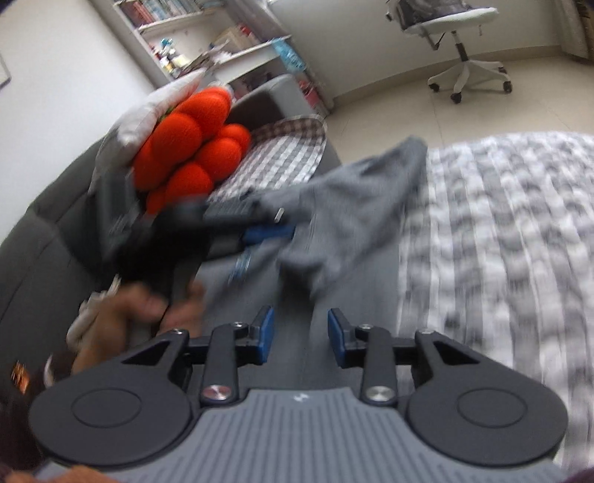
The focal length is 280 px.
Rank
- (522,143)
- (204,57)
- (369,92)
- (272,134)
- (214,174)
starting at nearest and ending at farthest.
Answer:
(522,143) < (214,174) < (272,134) < (204,57) < (369,92)

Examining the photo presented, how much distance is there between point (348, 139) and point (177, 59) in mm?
1094

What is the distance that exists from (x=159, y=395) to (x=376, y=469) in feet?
0.158

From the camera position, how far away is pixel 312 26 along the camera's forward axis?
5.219 ft

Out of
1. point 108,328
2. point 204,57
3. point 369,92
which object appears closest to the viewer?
point 108,328

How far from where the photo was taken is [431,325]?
140mm

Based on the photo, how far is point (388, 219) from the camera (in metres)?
0.212

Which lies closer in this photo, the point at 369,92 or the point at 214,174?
the point at 214,174

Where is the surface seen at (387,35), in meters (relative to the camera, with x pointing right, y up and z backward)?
(0.646, 1.521, -1.490)

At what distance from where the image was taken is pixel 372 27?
147.4 cm

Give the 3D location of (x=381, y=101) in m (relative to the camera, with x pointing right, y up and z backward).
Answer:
(0.571, 0.999, -1.655)

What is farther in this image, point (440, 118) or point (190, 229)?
point (440, 118)

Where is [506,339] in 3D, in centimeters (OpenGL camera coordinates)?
(10.8, -4.8, -10.7)

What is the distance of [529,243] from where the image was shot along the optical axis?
0.131 m

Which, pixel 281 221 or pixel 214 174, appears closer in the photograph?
pixel 281 221

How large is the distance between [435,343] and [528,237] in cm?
12.7

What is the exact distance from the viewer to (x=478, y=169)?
7.92 inches

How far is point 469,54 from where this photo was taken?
133.5 cm

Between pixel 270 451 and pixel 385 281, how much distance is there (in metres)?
0.153

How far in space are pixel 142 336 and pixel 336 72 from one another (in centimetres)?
222.5

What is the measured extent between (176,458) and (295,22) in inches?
91.93

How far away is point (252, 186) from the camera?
57.5cm

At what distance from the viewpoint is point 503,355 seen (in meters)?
0.103
